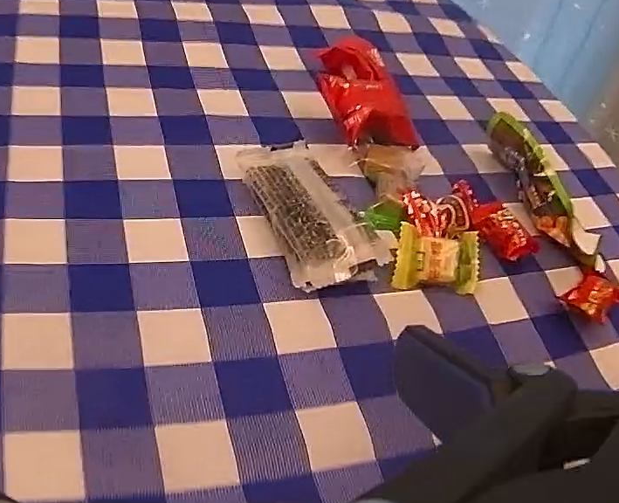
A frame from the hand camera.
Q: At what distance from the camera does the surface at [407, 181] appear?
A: Approx. 36.0 cm
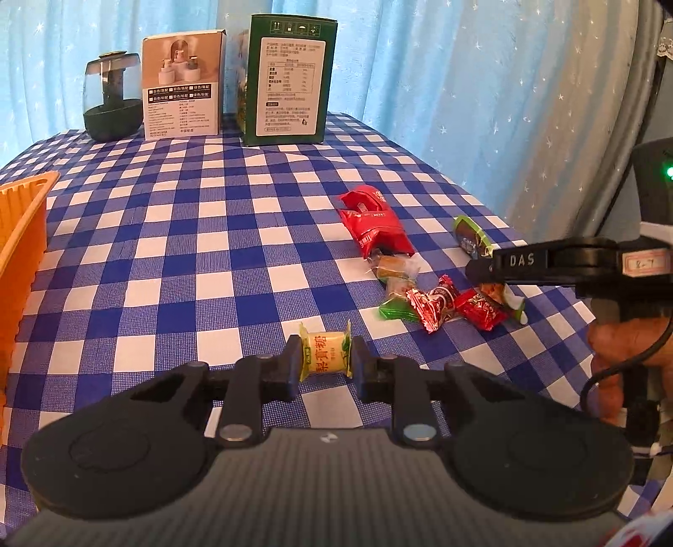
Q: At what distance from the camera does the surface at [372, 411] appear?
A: Approx. 16.2 cm
